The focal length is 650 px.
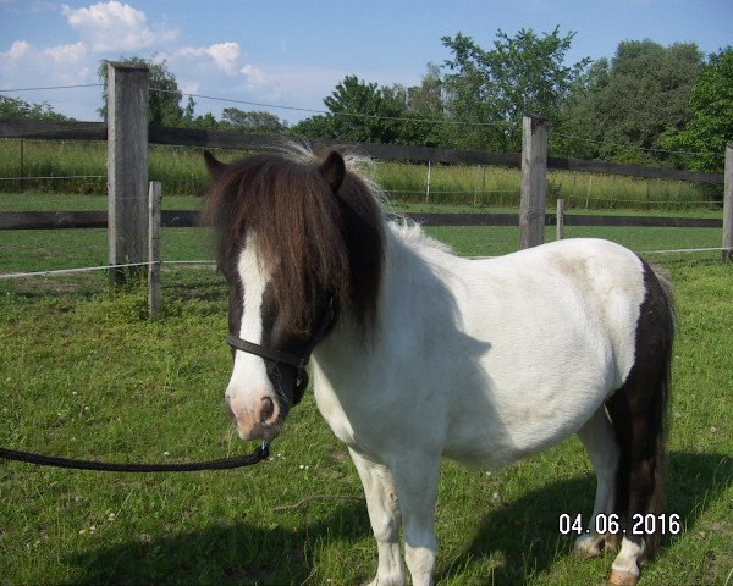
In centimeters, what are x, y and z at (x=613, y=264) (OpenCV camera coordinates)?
(119, -14, 311)

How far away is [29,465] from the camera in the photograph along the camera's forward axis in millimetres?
3768

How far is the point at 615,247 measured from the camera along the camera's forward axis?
10.6 ft

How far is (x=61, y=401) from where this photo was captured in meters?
4.48

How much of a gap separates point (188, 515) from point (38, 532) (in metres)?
0.70

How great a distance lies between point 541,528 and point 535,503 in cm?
20

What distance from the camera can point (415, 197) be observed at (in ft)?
42.7

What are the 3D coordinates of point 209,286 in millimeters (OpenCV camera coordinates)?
(-1821, -78, 7512)

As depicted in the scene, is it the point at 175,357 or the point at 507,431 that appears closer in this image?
the point at 507,431

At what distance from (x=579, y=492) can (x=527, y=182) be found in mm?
5216

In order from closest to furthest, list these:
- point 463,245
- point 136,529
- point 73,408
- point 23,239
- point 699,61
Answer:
point 136,529 → point 73,408 → point 23,239 → point 463,245 → point 699,61

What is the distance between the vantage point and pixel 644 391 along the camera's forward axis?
3080 millimetres

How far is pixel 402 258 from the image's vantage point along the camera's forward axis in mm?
2541

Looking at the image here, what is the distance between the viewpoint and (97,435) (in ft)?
13.5

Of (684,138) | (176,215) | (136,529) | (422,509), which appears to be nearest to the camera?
(422,509)

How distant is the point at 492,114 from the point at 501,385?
35.6 meters

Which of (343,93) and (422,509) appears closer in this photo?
(422,509)

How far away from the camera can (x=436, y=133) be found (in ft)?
125

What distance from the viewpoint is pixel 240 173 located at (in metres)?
2.09

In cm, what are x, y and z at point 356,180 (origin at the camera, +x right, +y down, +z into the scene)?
(-4, -39, 221)

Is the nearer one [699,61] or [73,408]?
[73,408]

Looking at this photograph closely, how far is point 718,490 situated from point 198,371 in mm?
3770

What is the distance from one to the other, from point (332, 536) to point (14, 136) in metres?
4.95
